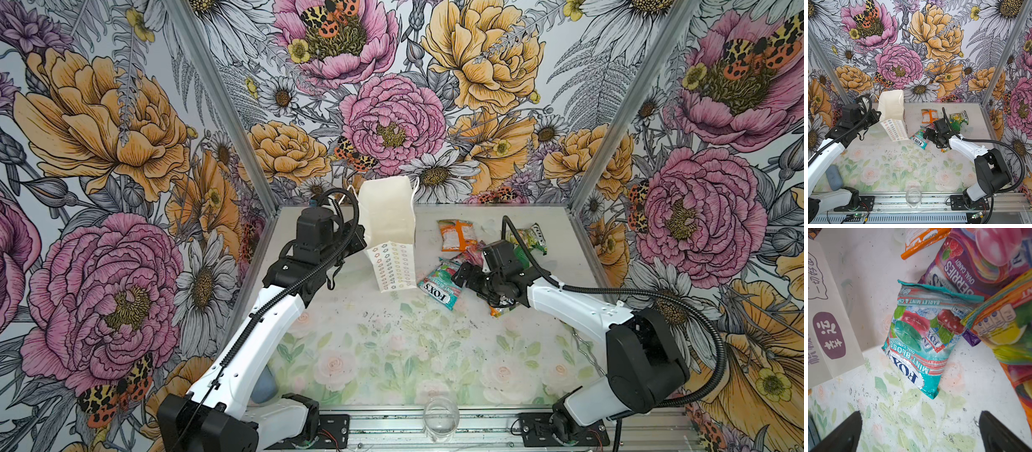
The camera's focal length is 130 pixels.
Q: 4.8 centimeters forward along the gripper axis — would that still leave it short of the teal packet at pixel x=919, y=344?
[a] No
[b] Yes
A: b
Q: displacement to the purple packet at pixel x=968, y=263, fingertip origin, gripper axes
[a] right by 5.4 centimeters, then up by 10.2 centimeters, then forward by 9.8 centimeters
[b] left by 5.4 centimeters, then down by 10.2 centimeters, then forward by 9.8 centimeters
[c] left by 5.4 centimeters, then up by 10.2 centimeters, then forward by 9.8 centimeters
[d] right by 5.4 centimeters, then down by 10.2 centimeters, then forward by 9.8 centimeters
A: a
Q: up/down in my cam frame to face the teal packet at pixel x=919, y=344
[a] down
[b] up
A: b
